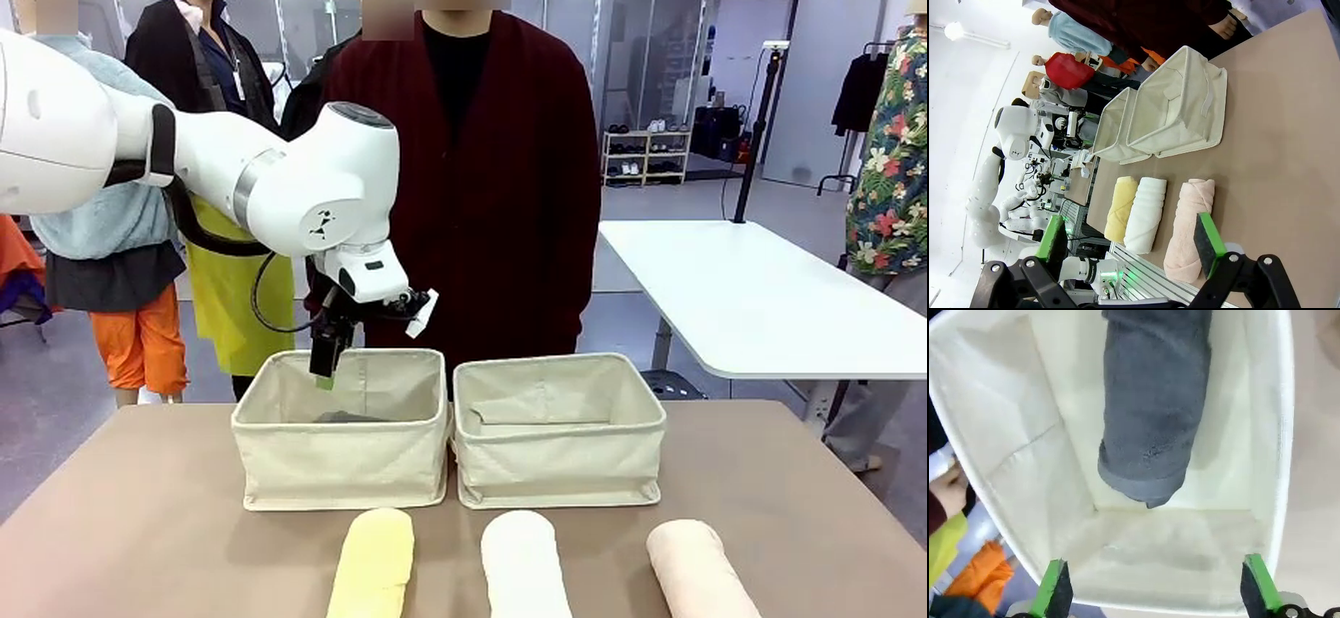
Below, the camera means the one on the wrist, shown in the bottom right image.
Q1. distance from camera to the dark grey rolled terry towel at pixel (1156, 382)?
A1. About 20.4 cm.

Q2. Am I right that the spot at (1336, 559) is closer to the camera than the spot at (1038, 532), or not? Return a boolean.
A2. False

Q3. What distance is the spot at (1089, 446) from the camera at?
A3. About 34.3 cm.

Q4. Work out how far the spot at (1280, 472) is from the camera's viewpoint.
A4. About 15.5 cm.

